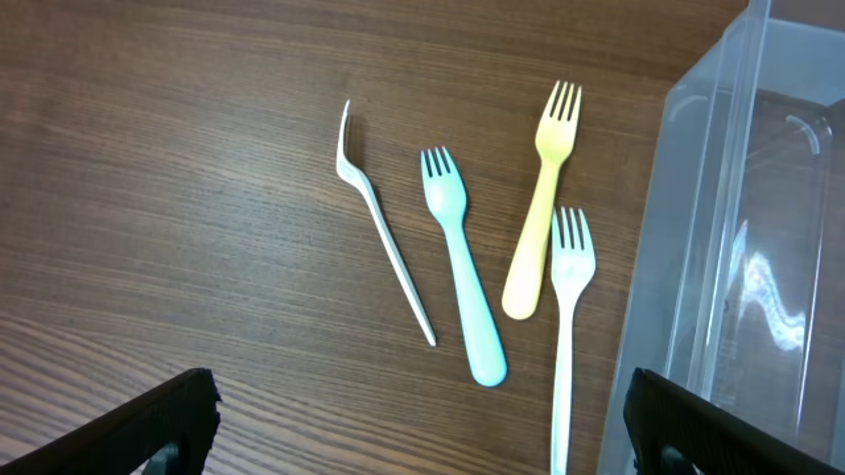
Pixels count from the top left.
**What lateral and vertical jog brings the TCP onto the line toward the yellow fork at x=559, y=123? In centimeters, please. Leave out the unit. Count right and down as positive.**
9.1, -1.6

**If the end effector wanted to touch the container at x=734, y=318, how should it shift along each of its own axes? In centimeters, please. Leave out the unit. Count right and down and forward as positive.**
19.8, 9.2, 14.9

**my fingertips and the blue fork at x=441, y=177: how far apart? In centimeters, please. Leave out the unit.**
19.6

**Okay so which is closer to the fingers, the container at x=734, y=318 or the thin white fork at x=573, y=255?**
thin white fork

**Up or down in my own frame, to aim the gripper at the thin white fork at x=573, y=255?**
down

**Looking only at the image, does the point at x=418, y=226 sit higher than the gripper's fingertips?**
yes

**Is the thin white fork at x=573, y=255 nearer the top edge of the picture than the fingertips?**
yes

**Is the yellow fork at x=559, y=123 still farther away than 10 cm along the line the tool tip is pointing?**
yes

